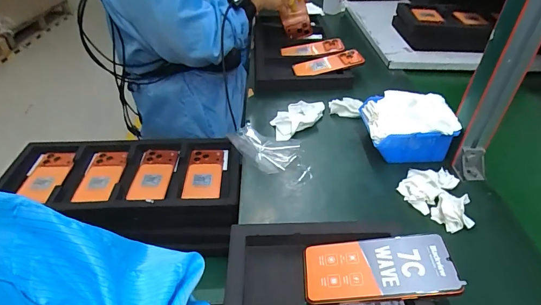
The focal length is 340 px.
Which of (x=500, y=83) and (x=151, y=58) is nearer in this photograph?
(x=500, y=83)

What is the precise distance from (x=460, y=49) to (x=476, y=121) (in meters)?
0.430

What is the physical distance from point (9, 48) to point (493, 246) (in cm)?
262.1

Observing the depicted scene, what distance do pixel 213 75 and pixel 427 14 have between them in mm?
594

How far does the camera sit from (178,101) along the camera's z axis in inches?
35.07

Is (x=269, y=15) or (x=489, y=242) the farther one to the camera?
(x=269, y=15)

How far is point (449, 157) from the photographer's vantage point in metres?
0.560

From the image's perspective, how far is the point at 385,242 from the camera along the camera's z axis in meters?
0.407

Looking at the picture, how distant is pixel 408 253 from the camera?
38.9 cm

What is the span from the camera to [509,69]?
0.457 meters

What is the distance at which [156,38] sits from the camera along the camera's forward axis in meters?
0.727

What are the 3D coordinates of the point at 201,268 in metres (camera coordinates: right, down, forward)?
(-0.067, 0.113, 0.331)

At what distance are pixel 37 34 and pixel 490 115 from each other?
2609mm

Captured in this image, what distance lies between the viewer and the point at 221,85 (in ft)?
2.965

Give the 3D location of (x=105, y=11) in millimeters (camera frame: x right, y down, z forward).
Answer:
(-360, -308, 749)

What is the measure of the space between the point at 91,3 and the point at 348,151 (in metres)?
0.651

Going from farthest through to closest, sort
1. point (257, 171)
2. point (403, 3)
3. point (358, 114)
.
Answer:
point (403, 3), point (358, 114), point (257, 171)

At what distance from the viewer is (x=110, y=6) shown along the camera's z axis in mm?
726

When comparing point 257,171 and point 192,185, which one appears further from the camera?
point 192,185

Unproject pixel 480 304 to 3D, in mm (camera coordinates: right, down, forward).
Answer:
(240, 174, 388)

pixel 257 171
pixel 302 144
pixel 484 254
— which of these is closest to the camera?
pixel 484 254

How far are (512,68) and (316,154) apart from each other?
302mm

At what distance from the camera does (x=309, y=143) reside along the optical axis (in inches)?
24.32
